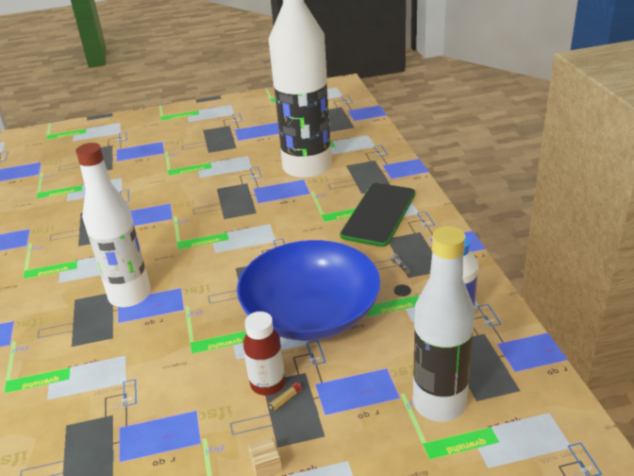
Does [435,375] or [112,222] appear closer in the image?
[435,375]

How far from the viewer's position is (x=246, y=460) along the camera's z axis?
75.3 centimetres

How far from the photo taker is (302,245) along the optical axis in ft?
3.225

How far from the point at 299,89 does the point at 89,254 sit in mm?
417

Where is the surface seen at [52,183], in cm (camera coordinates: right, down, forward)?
(-47.4, -9.7, 125.8)

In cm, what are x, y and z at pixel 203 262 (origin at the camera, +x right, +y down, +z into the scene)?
(-16.8, 3.6, 104.2)

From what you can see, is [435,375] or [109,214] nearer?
[435,375]

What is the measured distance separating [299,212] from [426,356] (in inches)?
18.00

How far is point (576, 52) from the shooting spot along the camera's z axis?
67.27 inches

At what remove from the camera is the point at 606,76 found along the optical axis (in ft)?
5.218

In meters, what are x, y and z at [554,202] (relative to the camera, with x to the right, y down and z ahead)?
(0.621, -0.093, 1.856)

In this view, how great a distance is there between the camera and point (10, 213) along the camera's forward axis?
1.185 m

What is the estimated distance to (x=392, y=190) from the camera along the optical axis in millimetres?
1152

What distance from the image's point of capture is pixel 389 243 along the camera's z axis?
1045mm

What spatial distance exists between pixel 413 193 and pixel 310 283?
0.884 feet

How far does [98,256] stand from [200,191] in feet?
1.017

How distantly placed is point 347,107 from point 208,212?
431 mm

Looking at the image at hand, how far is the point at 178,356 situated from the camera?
88.6 centimetres

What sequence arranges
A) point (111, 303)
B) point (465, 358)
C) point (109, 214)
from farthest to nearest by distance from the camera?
point (111, 303) > point (109, 214) > point (465, 358)

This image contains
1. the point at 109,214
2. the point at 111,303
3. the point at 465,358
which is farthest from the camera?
the point at 111,303

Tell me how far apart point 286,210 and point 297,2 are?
32.1 centimetres

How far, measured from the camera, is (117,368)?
0.875 m
